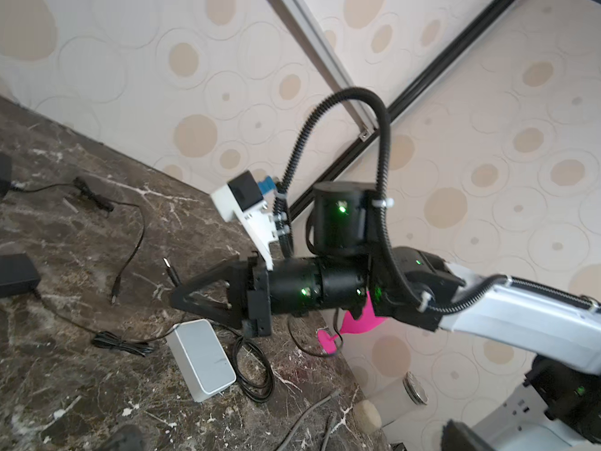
Prompt: Would reaching the white box at (193, 342) require the gripper fingertips to move farther than 800 mm in a straight line?
Response: no

Prompt: To place the white box at (193, 342) at the black adapter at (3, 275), which direction across the image would it travel, left or right?
Response: left

Prompt: Is 87 mm forward too far, in the sense that the gripper's fingertips would go past the black adapter?
Response: no

